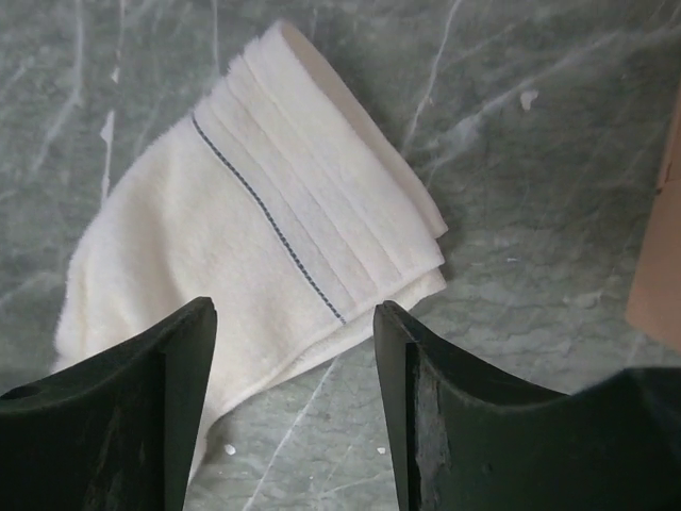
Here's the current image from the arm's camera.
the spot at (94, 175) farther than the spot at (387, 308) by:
0.174 metres.
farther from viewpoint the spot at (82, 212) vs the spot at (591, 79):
The spot at (82, 212).
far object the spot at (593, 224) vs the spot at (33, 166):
The spot at (33, 166).
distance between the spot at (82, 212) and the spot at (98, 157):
0.041 metres.
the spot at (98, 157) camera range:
0.307 metres.
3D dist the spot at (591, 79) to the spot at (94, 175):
0.304 metres.
